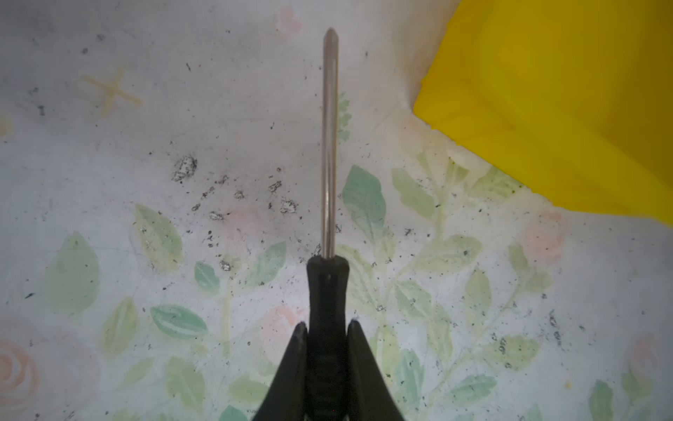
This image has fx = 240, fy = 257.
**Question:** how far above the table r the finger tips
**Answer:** 79 mm

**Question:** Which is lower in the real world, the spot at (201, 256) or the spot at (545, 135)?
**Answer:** the spot at (201, 256)

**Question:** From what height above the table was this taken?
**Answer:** 170 mm

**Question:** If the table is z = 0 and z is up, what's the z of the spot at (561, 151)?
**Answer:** 71 mm

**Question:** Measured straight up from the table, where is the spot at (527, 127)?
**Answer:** 71 mm

